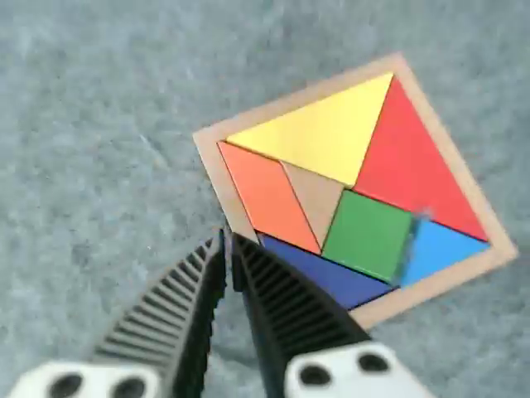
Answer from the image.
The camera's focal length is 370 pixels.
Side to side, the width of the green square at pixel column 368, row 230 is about 3.4 centimetres.
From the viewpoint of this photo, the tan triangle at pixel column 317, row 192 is 18.4 centimetres away.
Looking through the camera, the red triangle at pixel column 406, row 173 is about 18.6 centimetres away.
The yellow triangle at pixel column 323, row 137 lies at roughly 19.1 centimetres from the camera.
